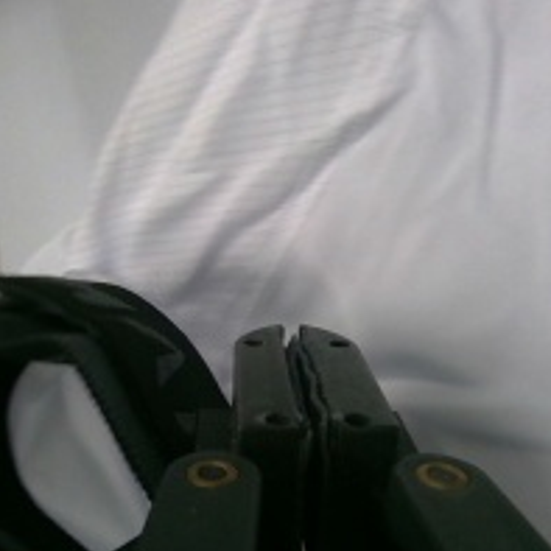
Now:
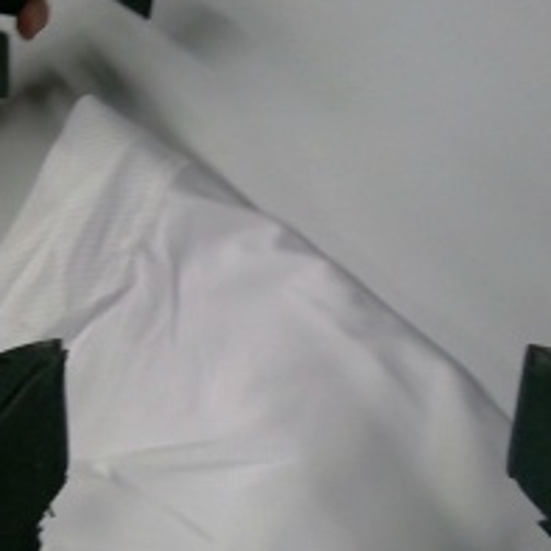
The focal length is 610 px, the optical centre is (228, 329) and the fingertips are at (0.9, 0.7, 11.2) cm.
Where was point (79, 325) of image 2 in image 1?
[312, 167]
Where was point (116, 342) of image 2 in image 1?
[375, 194]
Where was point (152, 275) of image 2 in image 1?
[450, 66]
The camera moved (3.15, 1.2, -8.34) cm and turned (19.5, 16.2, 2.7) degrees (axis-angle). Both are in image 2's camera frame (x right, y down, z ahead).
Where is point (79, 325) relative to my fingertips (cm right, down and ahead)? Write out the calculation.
Same point in image 1: (312, 167)
Lens distortion: small
With the camera's turn undone = (312, 167) rotated by (-19.5, -16.2, -2.7) degrees = (134, 380)
Parallax in x = 134 - 79 = 55 px
Pixels from centre = 134 - 228 = -94 px
Depth = (focal length * move right - pixels from centre * move ahead) / parallax = (610 * 3.15 - (-94) * (-8.34)) / 55 = (1921.5 - 783.96) / 55 = 1137.54 / 55 = 20.7 cm
Right of the camera = (x - centre x) * depth / focal length = (79 - 228) * 20.7 / 610 = -5.1 cm
Down from the camera = (y - centre y) * depth / focal length = (325 - 329) * 20.7 / 610 = -0.1 cm
From the fingertips = (right, down, depth) - fingertips = (-5.1, -0.1, 20.7) - (0.9, 0.7, 11.2) = (-6.0, -0.8, 9.5) cm
Would the fingertips close on that exact spot? no
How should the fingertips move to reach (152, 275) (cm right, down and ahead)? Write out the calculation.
Same point in image 1: (450, 66)
Lens distortion: small
With the camera's turn undone = (450, 66) rotated by (-19.5, -16.2, -2.7) degrees = (251, 292)
Parallax in x = 251 - 152 = 99 px
Pixels from centre = 251 - 228 = 23 px
Depth = (focal length * move right - pixels from centre * move ahead) / parallax = (610 * 3.15 - 23 * (-8.34)) / 99 = (1921.5 - (-191.82)) / 99 = 2113.32 / 99 = 21.3 cm
Right of the camera = (x - centre x) * depth / focal length = (152 - 228) * 21.3 / 610 = -2.7 cm
Down from the camera = (y - centre y) * depth / focal length = (275 - 329) * 21.3 / 610 = -1.9 cm
From the fingertips = (right, down, depth) - fingertips = (-2.7, -1.9, 21.3) - (0.9, 0.7, 11.2) = (-3.6, -2.6, 10.1) cm
Would the fingertips close on that exact spot? no
